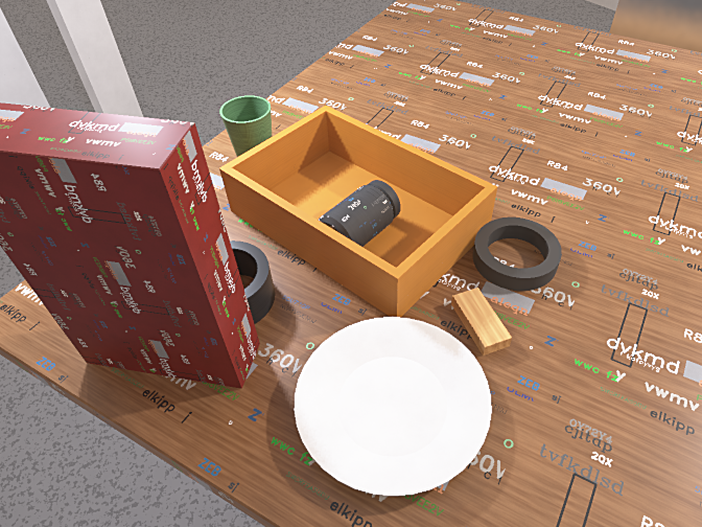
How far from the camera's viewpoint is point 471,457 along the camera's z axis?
49.8 centimetres

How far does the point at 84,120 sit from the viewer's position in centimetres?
41.8

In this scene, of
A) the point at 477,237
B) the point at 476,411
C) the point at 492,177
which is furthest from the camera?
the point at 492,177

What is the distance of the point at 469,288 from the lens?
2.172 ft

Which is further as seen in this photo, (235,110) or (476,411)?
(235,110)

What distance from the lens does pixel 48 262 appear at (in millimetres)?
485

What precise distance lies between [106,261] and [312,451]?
248mm

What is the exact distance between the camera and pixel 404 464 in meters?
0.51

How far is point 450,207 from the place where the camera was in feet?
2.43

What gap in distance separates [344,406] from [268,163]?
1.224 ft

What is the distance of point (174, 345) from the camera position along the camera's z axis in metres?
0.55

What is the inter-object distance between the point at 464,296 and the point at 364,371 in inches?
5.88

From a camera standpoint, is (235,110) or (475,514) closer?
(475,514)

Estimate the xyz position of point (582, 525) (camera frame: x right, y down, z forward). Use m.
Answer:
(0.205, 0.232, 0.471)

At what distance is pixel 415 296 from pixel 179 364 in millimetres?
269

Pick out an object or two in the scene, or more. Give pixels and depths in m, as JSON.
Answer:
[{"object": "cup", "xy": [247, 130], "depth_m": 0.769}, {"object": "plate", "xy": [393, 406], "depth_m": 0.555}, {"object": "jar", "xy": [364, 212], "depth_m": 0.674}]

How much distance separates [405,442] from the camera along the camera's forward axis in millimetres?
528

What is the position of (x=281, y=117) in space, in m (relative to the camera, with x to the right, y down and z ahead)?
(-0.117, -0.249, 0.938)
